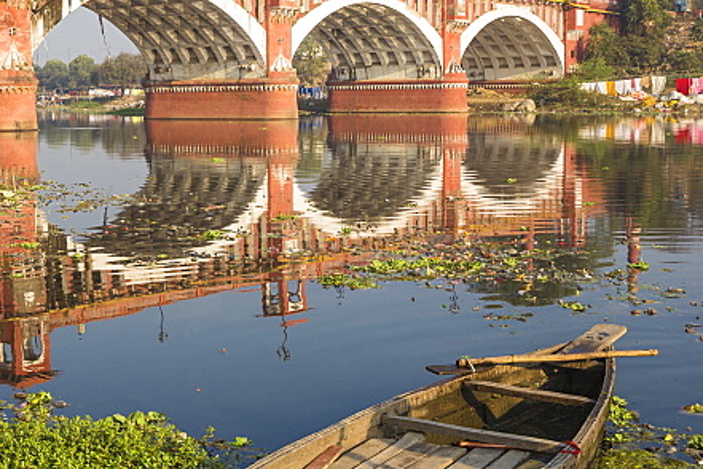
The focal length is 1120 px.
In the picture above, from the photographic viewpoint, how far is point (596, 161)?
4470 cm

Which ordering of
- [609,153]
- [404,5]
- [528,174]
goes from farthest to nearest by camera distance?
[404,5]
[609,153]
[528,174]

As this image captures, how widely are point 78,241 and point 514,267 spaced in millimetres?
8533

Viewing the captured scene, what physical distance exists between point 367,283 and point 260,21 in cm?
4793

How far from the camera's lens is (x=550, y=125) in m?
76.3

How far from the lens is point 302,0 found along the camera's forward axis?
66.7 m

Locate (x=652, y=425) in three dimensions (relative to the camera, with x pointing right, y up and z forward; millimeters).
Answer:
(2891, -1846, 11611)

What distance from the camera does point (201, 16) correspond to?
209 ft

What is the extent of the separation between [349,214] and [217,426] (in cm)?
1725

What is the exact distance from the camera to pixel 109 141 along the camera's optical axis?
6208 cm

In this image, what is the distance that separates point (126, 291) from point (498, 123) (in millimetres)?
64825

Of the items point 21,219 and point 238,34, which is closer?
point 21,219

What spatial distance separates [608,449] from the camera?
1077 cm

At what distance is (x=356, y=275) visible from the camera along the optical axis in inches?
759

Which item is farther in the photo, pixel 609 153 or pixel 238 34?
pixel 238 34

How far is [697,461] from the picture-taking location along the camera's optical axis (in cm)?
1050

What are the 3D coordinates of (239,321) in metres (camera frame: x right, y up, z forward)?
(-1.56, -1.21, 15.63)

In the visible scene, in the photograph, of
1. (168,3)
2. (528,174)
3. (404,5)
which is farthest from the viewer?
(404,5)

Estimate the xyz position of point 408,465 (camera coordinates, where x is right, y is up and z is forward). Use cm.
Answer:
(43, -181, 911)

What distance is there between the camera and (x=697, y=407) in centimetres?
1215

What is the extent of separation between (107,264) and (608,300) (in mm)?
8418

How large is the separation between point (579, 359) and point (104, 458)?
16.3 ft

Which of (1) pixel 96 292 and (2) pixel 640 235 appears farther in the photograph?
(2) pixel 640 235
